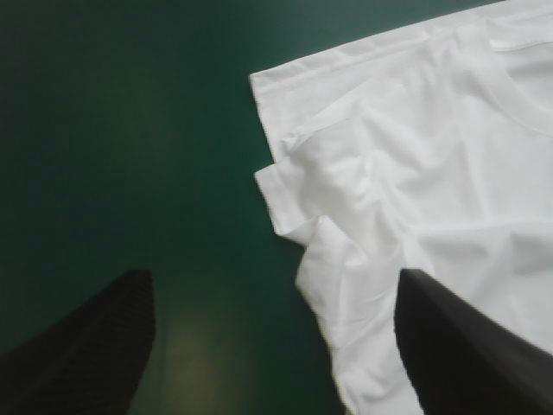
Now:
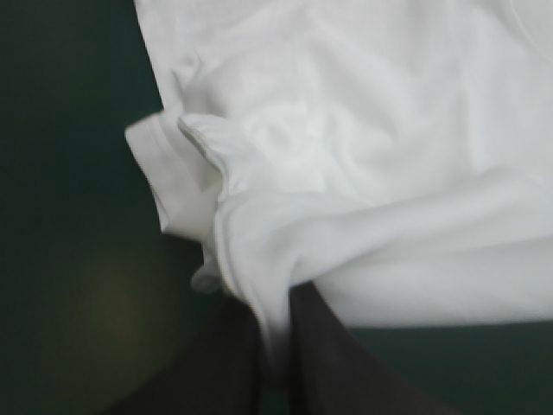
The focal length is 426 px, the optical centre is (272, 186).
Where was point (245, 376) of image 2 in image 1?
on the gripper
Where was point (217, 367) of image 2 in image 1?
on the gripper
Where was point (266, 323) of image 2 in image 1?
moved
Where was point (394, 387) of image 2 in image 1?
on the gripper
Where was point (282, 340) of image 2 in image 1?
on the gripper
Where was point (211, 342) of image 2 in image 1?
on the gripper
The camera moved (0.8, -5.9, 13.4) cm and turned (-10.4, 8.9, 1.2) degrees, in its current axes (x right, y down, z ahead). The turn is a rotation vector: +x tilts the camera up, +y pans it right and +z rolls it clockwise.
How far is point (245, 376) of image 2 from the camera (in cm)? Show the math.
In image 1: it moves with the camera, so can't triangulate
Depth ≈ 6.9 cm
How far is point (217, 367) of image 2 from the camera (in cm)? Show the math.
In image 1: it moves with the camera, so can't triangulate
Depth ≈ 7.1 cm
